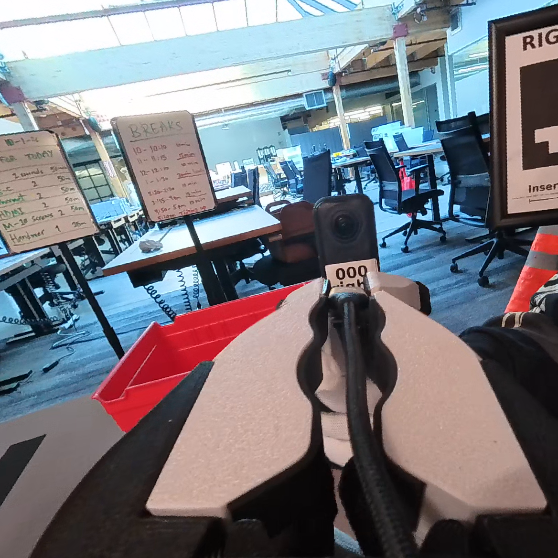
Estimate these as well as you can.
[request] Estimate depth: pixel (401, 482). Tell me briefly.
[reply] The estimated depth of pixel (401, 482) from the camera is 6.1 cm.
[request] Estimate depth: the red bin near (169, 358). Tell me briefly.
[reply] The estimated depth of the red bin near (169, 358) from the camera is 60.1 cm.
[request] Estimate depth: pixel (181, 368). Tell me briefly.
[reply] The estimated depth of pixel (181, 368) from the camera is 61.8 cm.
[request] Estimate depth: the framed sign near (537, 115). Tell me briefly.
[reply] The estimated depth of the framed sign near (537, 115) from the camera is 55.5 cm.
[request] Estimate depth: pixel (182, 193). Tell me briefly.
[reply] The estimated depth of pixel (182, 193) from the camera is 147.4 cm.
